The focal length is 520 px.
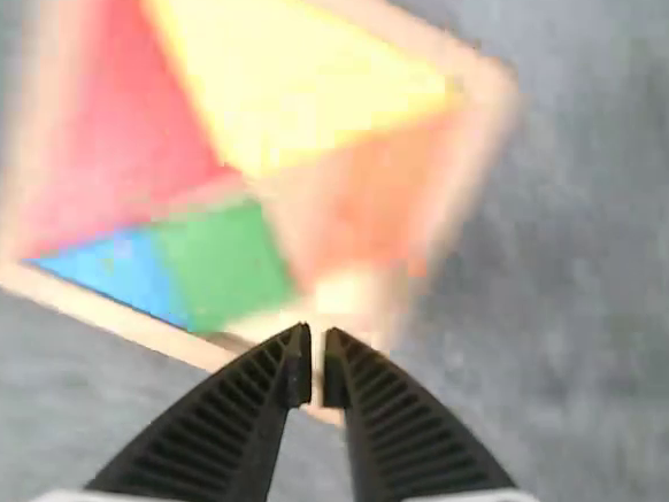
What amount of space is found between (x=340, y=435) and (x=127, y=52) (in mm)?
145

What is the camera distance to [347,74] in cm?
15.3

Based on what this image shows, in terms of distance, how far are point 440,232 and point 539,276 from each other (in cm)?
4.2

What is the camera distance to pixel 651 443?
0.640 feet

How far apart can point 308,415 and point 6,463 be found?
0.111 metres

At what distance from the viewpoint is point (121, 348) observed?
17.8 cm

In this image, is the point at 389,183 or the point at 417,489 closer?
the point at 417,489

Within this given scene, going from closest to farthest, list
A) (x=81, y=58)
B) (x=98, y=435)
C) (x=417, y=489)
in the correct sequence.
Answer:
(x=417, y=489), (x=81, y=58), (x=98, y=435)

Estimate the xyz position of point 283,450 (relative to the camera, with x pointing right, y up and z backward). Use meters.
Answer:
(-0.019, -0.073, -0.191)

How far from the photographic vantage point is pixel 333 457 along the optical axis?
192mm

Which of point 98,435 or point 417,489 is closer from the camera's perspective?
point 417,489

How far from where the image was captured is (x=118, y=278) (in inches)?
6.50

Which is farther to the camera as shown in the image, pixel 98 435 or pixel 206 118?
pixel 98 435

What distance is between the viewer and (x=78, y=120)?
0.156 m

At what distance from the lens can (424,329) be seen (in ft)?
0.597

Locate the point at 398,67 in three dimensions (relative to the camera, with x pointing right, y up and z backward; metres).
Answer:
(0.019, 0.054, -0.153)

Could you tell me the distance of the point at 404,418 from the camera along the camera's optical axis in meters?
0.096

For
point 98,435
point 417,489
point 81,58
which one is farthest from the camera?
point 98,435

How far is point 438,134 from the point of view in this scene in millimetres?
158

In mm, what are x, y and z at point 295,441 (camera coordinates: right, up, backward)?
(-14, -70, -190)

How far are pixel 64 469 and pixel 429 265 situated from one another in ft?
0.493

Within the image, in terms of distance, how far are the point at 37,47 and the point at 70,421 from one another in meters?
0.124

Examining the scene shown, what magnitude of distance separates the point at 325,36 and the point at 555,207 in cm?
9.2
